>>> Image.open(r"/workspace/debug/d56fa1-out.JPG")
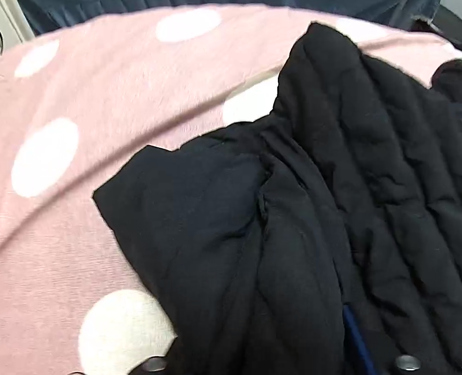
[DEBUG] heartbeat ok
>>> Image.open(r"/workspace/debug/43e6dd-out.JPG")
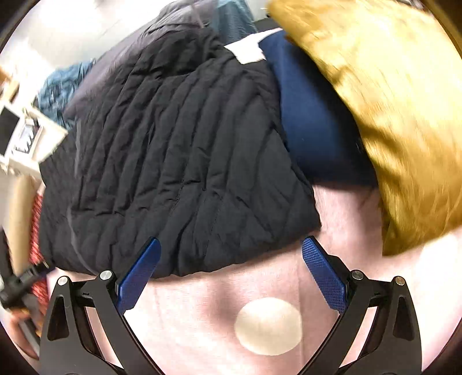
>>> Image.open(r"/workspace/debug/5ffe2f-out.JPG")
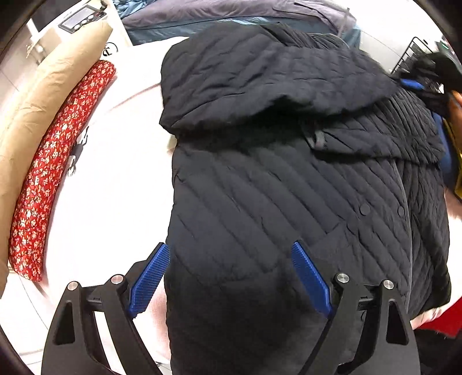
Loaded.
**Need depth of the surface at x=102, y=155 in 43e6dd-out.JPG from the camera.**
Depth: 0.239m.

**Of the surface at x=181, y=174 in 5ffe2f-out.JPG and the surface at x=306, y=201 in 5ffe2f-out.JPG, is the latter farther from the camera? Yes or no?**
no

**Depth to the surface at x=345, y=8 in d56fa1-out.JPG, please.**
That's 0.624m.

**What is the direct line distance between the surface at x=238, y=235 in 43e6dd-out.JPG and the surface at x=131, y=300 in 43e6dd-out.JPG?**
Best guess: 0.106m.

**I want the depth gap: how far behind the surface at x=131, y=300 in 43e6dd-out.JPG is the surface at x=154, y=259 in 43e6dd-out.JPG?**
Just about 0.033m.

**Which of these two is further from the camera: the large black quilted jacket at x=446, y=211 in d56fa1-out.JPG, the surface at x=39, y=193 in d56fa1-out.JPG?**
That would be the surface at x=39, y=193 in d56fa1-out.JPG.

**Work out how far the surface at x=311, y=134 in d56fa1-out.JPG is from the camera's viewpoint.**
It's about 0.154m away.

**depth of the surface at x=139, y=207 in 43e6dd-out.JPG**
Close to 0.203m.

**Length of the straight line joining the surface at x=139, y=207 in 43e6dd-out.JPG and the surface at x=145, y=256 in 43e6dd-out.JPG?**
0.131m

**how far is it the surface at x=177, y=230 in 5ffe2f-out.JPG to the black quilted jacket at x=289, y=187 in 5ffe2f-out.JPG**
About 0.113m, straight-line.

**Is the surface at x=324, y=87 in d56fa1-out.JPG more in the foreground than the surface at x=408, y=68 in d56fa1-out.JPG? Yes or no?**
yes

